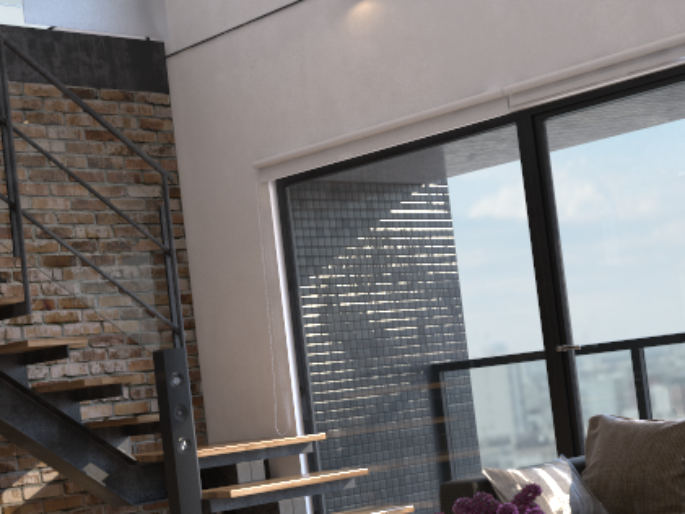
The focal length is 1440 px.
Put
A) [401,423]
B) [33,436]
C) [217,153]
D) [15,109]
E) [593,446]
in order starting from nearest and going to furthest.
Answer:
[593,446], [15,109], [33,436], [401,423], [217,153]

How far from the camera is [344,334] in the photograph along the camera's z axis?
7095 mm

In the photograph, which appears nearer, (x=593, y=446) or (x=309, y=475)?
(x=593, y=446)

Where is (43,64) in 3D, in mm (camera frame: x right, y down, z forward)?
(-1528, -982, 7329)

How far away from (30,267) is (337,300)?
153 cm

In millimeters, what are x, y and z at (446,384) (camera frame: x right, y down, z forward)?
(476, 588, 6645)

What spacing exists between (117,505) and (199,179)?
1908 mm

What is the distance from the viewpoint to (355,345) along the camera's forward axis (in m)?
7.05

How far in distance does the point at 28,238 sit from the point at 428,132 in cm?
187

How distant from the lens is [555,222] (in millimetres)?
6234

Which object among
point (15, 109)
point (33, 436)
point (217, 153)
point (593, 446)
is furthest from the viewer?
point (217, 153)

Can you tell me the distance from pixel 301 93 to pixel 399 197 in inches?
31.1

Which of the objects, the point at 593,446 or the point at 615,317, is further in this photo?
the point at 615,317

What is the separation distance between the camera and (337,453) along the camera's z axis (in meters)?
7.14

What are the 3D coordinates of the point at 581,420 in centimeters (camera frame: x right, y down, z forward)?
(101, 69, 615)

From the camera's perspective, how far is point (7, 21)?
9136mm

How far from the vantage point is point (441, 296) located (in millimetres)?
6658

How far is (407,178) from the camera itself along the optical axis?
22.3 ft

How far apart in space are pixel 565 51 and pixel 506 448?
68.4 inches

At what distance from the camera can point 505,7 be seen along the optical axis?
6306 mm

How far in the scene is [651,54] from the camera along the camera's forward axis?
5.80 m

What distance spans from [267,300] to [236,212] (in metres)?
0.51

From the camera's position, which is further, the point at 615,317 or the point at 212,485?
the point at 212,485
